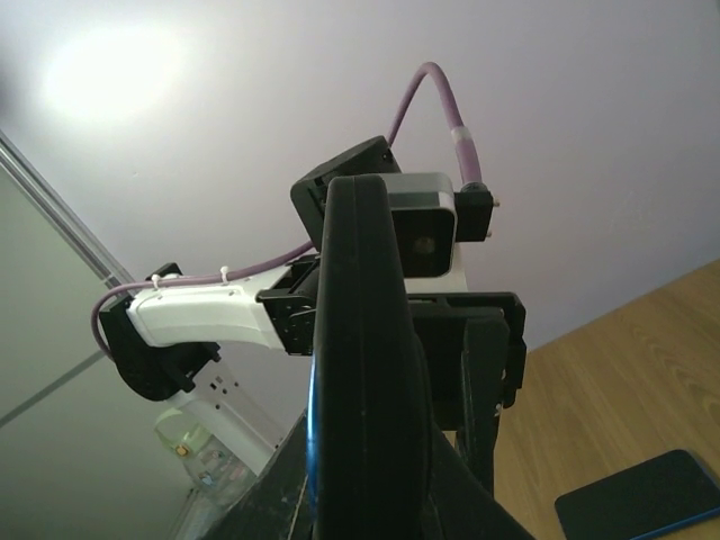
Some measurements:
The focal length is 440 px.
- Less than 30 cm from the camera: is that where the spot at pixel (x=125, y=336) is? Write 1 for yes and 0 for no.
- 0
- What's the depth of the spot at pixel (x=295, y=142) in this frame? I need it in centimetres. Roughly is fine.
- Approx. 70 cm
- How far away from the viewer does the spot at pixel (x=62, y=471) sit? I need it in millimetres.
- Approx. 1019 mm
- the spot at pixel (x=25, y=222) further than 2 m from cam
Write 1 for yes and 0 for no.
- 0
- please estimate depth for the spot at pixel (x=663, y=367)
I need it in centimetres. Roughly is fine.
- Approx. 55 cm
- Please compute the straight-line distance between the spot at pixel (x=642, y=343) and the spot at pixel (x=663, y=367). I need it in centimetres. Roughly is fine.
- Approx. 6 cm
